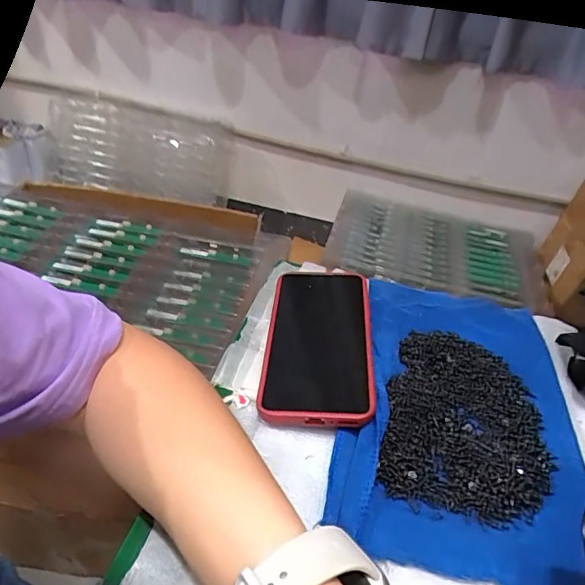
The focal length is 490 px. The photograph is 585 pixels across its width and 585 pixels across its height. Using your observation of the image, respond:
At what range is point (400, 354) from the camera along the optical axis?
37.6 cm

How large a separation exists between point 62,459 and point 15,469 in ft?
0.256

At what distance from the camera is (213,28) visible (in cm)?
138.5

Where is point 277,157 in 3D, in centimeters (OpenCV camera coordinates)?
(-5.0, -45.1, 162.3)

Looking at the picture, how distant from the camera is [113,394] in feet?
0.922

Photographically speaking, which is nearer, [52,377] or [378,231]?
[52,377]

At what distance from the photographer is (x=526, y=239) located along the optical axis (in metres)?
1.521

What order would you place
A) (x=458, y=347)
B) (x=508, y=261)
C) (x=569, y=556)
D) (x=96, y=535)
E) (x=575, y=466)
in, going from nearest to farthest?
(x=569, y=556), (x=575, y=466), (x=458, y=347), (x=96, y=535), (x=508, y=261)

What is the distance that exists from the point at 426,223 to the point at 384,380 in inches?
51.27

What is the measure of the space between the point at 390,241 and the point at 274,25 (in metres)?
0.711

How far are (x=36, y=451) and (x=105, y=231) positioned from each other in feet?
1.256

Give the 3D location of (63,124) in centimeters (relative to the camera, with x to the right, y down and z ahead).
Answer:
(-76.5, -56.1, 162.4)

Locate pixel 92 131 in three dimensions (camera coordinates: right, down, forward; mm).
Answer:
(-666, -538, 1622)

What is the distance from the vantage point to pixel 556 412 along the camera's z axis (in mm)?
356

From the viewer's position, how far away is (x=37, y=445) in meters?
0.674

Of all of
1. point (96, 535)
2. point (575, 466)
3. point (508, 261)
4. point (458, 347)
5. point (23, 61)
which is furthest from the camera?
point (23, 61)

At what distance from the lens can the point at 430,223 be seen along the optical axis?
1.570m

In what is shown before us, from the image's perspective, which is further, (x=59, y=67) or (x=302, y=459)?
(x=59, y=67)

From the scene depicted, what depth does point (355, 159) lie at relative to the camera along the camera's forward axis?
154.9cm

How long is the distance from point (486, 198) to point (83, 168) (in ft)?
4.383

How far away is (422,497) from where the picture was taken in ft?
0.954

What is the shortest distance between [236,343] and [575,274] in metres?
1.309

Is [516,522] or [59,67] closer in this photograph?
[516,522]
